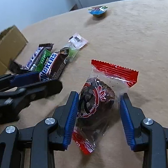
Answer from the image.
Between the cardboard box at [2, 52] and the point at [70, 153], the one that comes first in depth is the point at [70, 153].
The segment joining the point at [13, 127] and the cardboard box at [2, 52] has a length of 288 mm.
The depth of the point at [100, 88] minus the depth of the point at [73, 114] comes out to 21 mm.
Looking through the camera, the point at [71, 162] is about 118 mm away.
The real-world distance between the point at [71, 162] and the point at [33, 55] is approximately 195 mm.
Of the point at [78, 152] and the point at [13, 127], the more remote from the camera is the point at [78, 152].
From where the picture was taken, the point at [33, 55] is about 237 mm away.
The distance separating the point at [70, 153] and the point at [78, 152] is roughly 10 mm.
